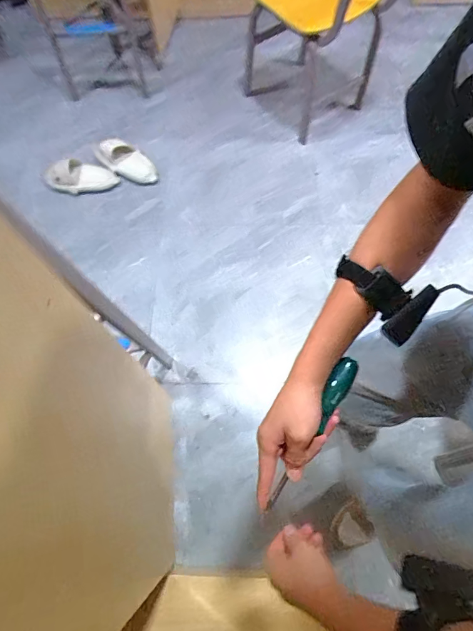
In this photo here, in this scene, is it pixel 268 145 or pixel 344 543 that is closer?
pixel 344 543

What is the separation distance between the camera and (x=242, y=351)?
1242 millimetres

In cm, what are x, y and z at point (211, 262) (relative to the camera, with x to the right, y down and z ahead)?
(-9.1, -19.0, 136.0)

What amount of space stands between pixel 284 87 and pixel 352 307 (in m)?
1.59

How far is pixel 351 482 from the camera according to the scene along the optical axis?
1.08 metres

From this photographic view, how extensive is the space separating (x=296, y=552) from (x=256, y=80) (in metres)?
1.72

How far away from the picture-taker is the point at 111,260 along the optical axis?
1.36 m

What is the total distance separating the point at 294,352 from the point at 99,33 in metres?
1.47

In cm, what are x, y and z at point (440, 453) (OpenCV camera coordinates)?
(57.3, 38.8, 106.5)

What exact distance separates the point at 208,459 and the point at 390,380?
0.66 metres

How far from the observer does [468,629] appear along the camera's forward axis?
0.28 m

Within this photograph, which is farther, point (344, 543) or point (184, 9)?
point (184, 9)

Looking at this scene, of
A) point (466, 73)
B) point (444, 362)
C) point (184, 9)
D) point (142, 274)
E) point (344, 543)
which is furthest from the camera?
point (184, 9)

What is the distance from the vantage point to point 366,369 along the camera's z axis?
2.078 ft

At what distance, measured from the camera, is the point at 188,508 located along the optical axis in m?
1.05

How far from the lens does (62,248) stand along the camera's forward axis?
135.2 cm

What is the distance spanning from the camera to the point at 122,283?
4.296 feet

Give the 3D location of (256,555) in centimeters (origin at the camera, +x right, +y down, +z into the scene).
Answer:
(5.3, 64.4, 101.6)

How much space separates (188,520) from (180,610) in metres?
0.20

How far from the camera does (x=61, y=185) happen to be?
1.45 m

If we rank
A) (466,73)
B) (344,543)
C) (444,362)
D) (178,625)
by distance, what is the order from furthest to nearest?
1. (344,543)
2. (178,625)
3. (444,362)
4. (466,73)

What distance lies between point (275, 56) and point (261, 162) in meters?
0.50
